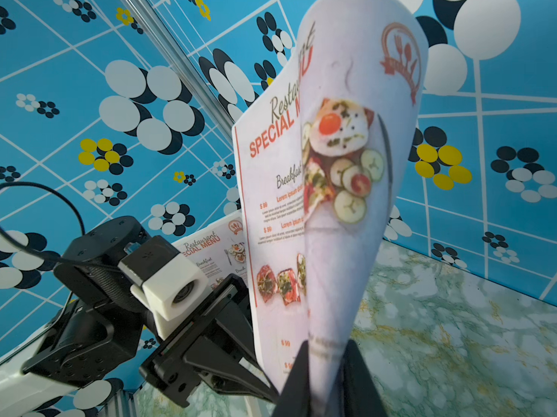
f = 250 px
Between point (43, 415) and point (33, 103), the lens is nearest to point (33, 103).
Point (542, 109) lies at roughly 7.9 in from the camera.
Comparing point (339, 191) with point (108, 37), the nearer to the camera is point (339, 191).
